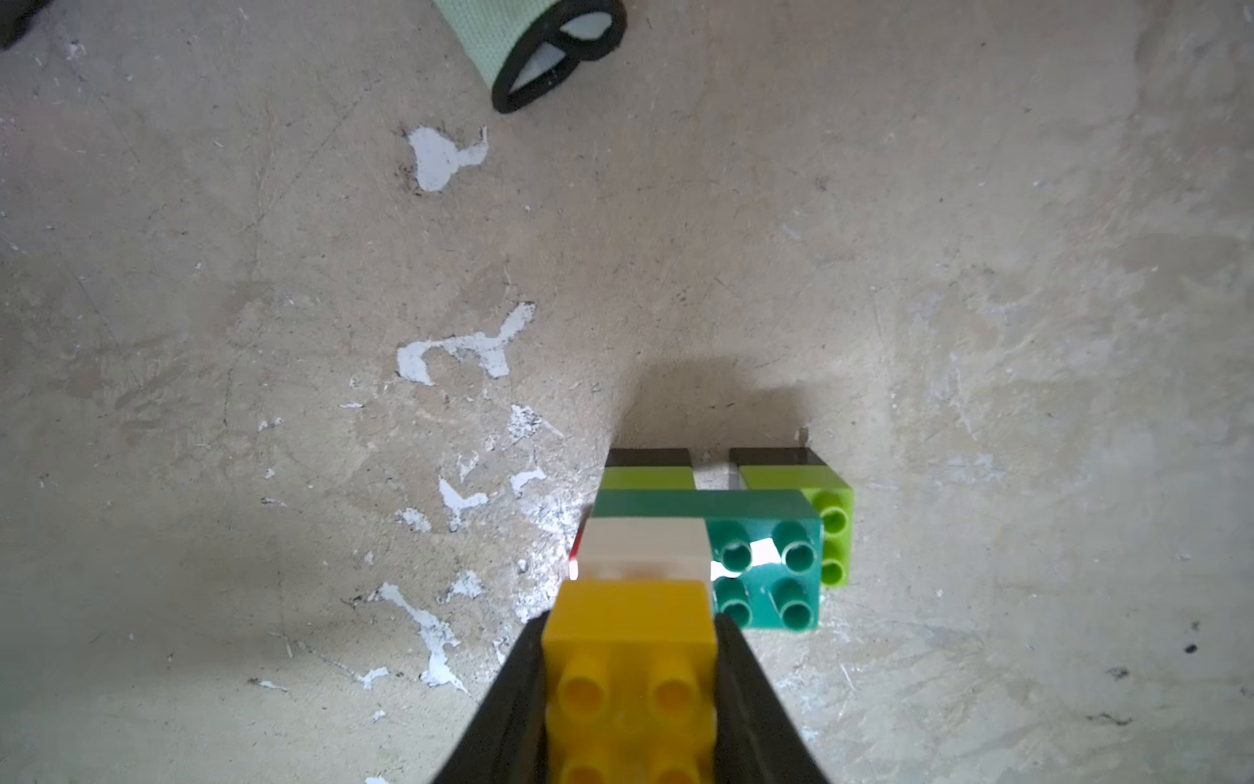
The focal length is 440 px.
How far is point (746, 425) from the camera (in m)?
0.173
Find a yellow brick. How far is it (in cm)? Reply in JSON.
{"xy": [629, 632], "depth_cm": 7.8}
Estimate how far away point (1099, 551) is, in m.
0.173
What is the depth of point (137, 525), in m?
0.199
